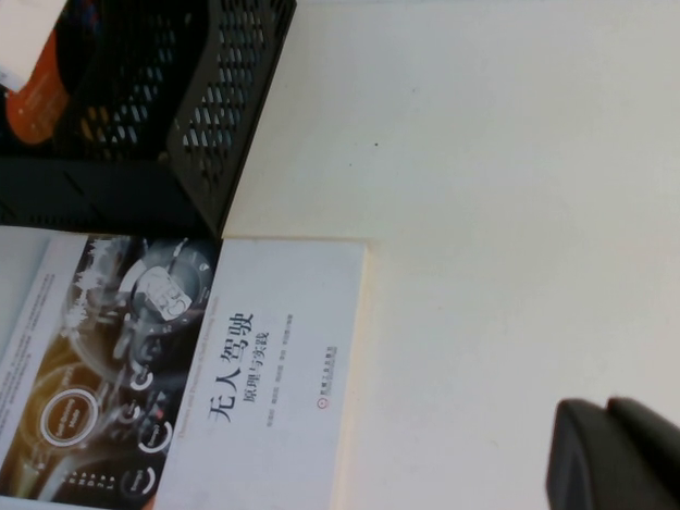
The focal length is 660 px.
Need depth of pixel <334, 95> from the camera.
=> 54 centimetres
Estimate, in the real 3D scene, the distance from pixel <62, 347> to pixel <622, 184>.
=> 39 centimetres
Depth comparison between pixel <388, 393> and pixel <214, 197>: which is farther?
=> pixel <214, 197>
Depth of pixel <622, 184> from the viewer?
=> 45 centimetres
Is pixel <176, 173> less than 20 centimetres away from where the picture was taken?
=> no
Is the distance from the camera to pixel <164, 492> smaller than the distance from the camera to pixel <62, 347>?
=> yes
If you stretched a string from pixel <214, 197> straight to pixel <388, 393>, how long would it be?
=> 19 centimetres
